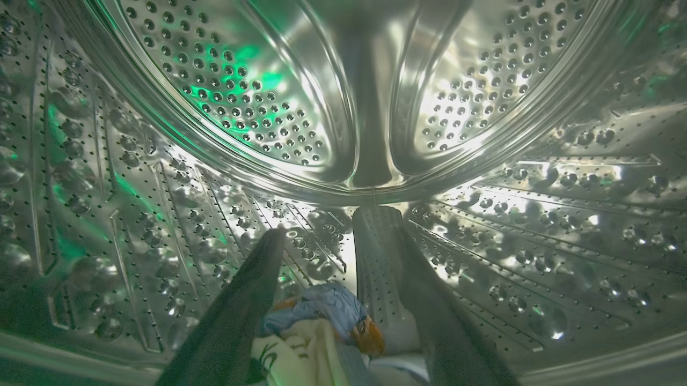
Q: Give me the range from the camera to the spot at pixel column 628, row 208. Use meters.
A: Estimated at 0.185 meters.
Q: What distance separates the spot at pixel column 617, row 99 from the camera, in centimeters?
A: I'd say 21.3 centimeters.
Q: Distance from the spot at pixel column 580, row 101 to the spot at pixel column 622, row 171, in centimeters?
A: I get 7.8 centimeters.
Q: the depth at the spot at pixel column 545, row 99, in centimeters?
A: Approximately 25.0 centimeters.
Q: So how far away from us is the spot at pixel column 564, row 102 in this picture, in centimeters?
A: Depth: 24.3 centimeters.
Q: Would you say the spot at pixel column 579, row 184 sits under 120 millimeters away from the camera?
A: No.
